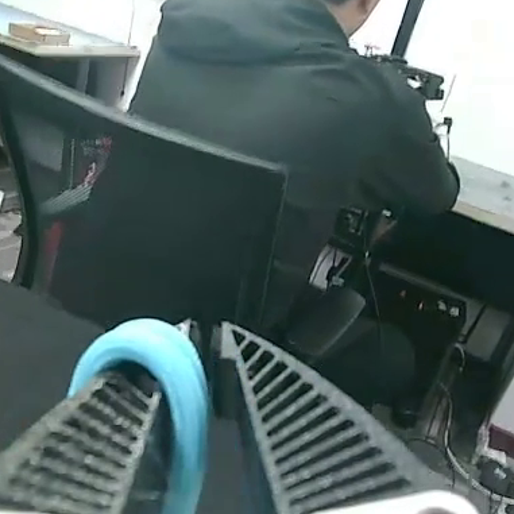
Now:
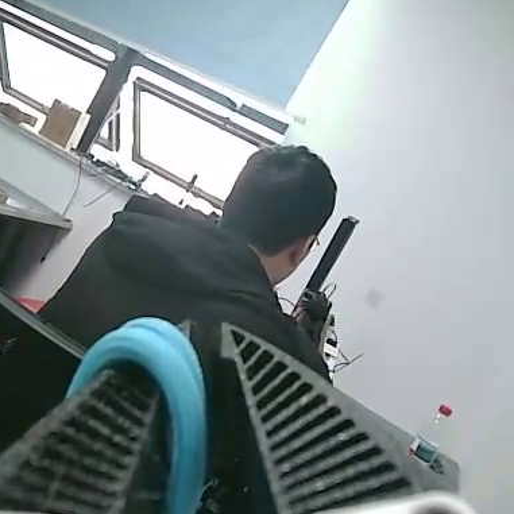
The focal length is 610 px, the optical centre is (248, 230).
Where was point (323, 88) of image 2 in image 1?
out of view
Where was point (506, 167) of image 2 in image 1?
out of view
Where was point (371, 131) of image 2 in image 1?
out of view
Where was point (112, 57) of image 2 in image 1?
out of view
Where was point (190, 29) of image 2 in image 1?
out of view
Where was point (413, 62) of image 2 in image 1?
out of view
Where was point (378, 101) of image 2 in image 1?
out of view
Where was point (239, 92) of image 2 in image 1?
out of view
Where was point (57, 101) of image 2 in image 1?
out of view
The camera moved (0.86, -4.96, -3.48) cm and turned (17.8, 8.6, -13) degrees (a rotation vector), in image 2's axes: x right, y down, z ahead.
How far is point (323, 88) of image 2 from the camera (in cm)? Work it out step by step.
In image 1: out of view, so can't triangulate
Estimated depth ≈ 219.7 cm
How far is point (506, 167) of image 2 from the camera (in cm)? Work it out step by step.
In image 1: out of view, so can't triangulate
Estimated depth ≈ 197.7 cm
